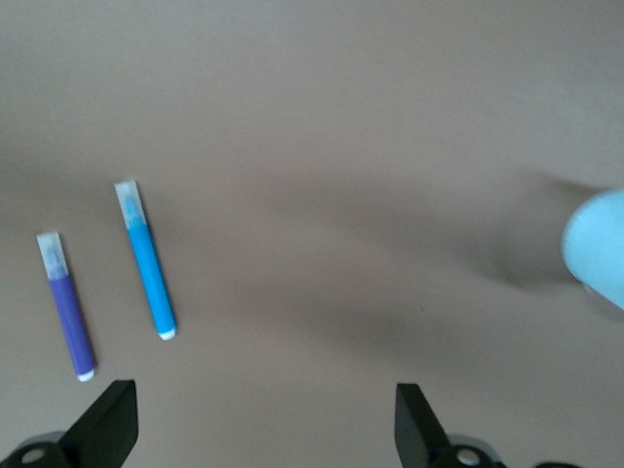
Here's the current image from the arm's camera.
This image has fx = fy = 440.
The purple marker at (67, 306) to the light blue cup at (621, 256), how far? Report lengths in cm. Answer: Roughly 40.5 centimetres.
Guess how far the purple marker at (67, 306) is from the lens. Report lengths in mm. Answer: Roughly 351 millimetres.
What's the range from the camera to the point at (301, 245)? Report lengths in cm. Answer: Roughly 34.8 centimetres.
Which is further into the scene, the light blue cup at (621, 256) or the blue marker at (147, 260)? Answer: The blue marker.
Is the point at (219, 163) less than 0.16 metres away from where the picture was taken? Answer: No.
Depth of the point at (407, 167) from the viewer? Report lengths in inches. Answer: Roughly 13.0 inches.
